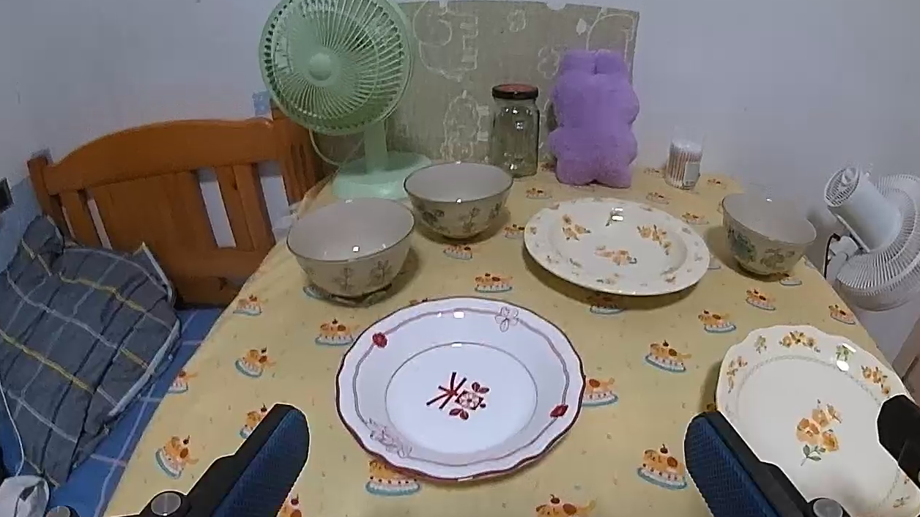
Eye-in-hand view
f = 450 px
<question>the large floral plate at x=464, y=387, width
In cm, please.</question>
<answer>around 17.5cm</answer>
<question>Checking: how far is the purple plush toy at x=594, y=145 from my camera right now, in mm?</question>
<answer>around 646mm</answer>
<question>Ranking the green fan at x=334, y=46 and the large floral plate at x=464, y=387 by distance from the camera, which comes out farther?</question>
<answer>the green fan</answer>
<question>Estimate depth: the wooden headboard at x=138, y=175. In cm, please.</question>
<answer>around 75.7cm</answer>
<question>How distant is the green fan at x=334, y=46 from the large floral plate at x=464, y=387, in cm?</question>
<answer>around 42.1cm</answer>
